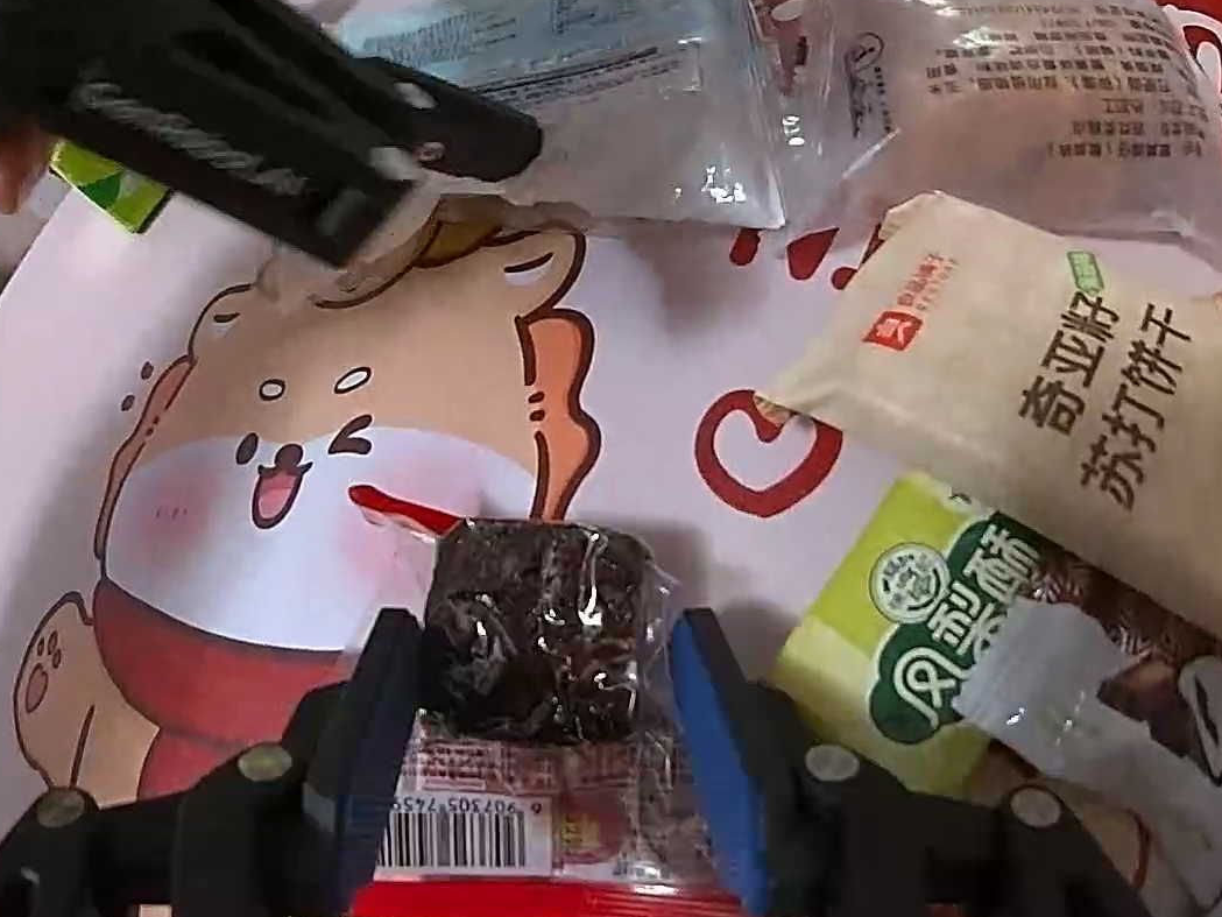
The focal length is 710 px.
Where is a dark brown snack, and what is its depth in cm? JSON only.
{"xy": [545, 614], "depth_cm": 11.4}
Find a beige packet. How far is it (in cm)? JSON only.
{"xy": [1155, 435], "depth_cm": 8.0}
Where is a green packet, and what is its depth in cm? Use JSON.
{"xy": [876, 667], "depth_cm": 10.0}
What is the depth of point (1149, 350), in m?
0.085
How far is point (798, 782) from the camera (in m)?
0.072
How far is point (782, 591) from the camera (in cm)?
12.9
